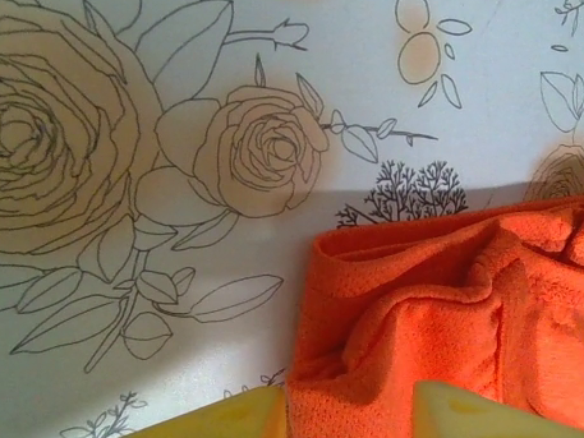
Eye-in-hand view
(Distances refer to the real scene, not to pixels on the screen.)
line length pixel (323, 187) to pixel (31, 121) - 5.5 cm
depth reading for pixel (426, 19) - 10.9 cm
farther one between pixel (31, 121) and pixel (323, 187) - pixel (323, 187)
